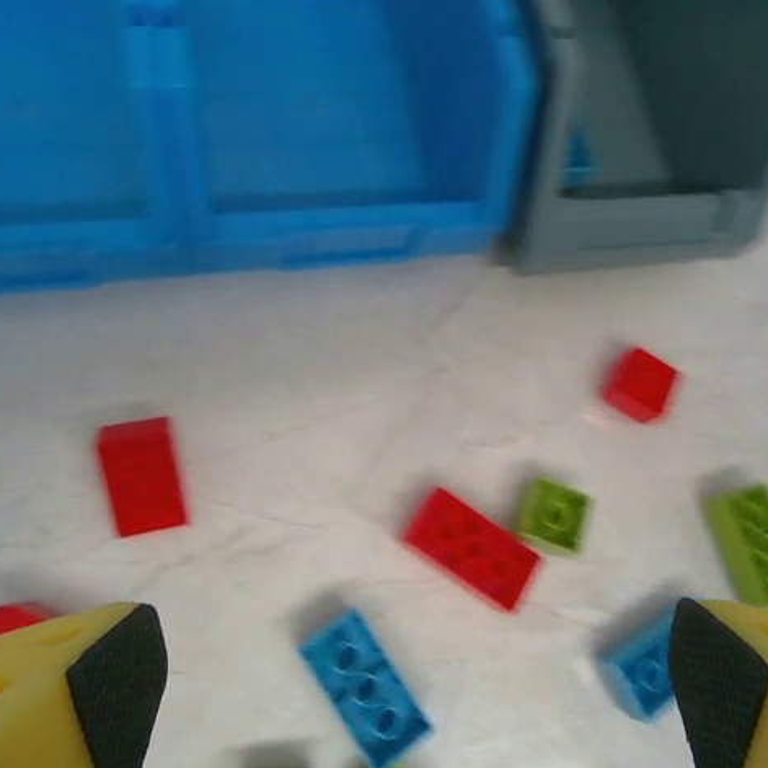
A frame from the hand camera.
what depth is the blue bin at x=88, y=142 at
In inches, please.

13.1 in

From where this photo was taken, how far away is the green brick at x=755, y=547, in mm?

352 mm

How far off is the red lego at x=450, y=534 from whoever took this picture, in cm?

30.8 cm

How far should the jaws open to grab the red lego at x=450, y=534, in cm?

3.0 cm

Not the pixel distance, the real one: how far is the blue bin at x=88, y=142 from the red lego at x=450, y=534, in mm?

275 mm

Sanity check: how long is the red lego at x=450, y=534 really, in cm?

6.2 cm

